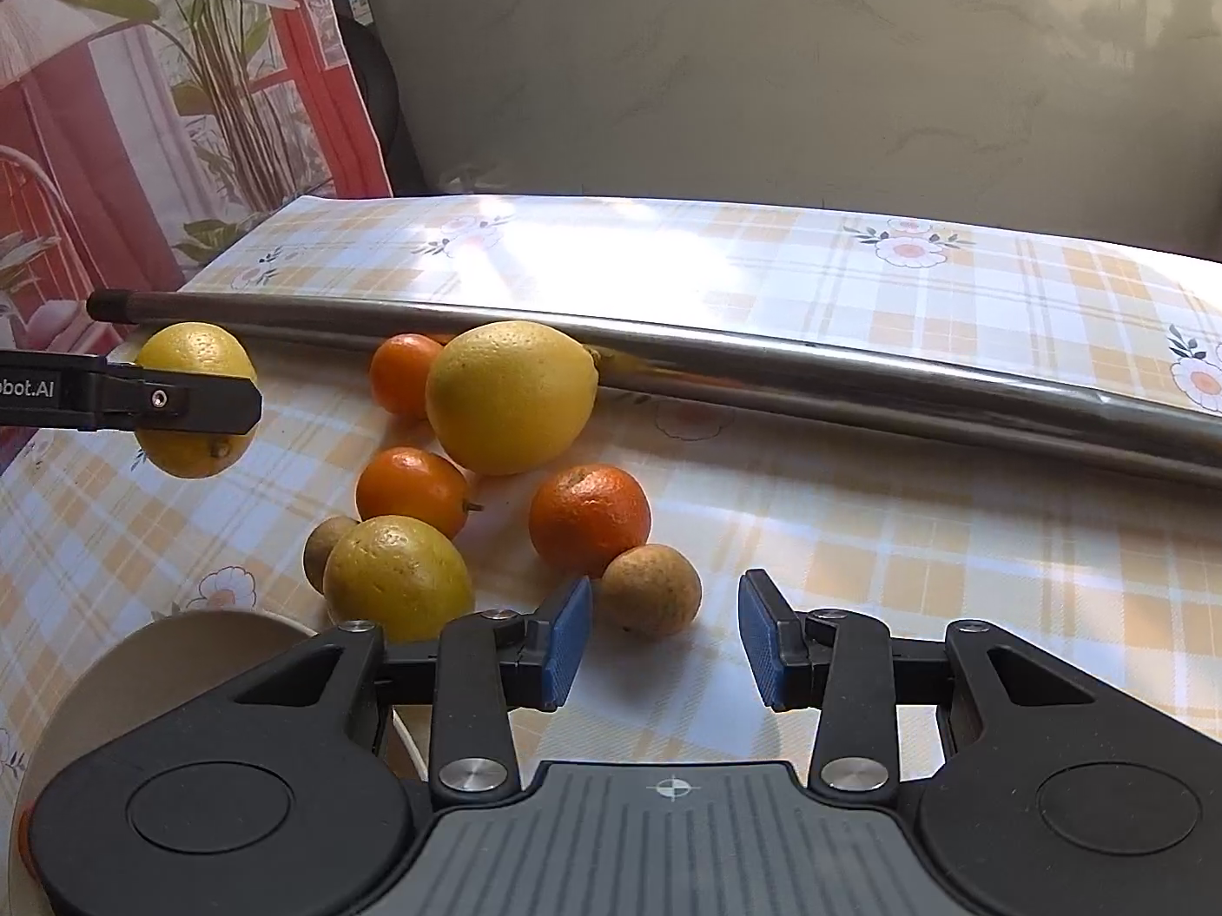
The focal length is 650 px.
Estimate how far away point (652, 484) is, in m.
0.232
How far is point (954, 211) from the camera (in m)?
1.230
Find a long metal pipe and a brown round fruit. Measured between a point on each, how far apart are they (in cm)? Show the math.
Long metal pipe: at (730, 369), depth ~ 23.6 cm
Brown round fruit: at (649, 588), depth ~ 17.5 cm
Difference across the image ~ 7.2 cm
Depth difference = 23.6 - 17.5 = 6.1 cm
Total distance = sqrt(difference across the image**2 + depth difference**2) = sqrt(7.2**2 + 6.1**2) = 9.4 cm
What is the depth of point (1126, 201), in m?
1.032
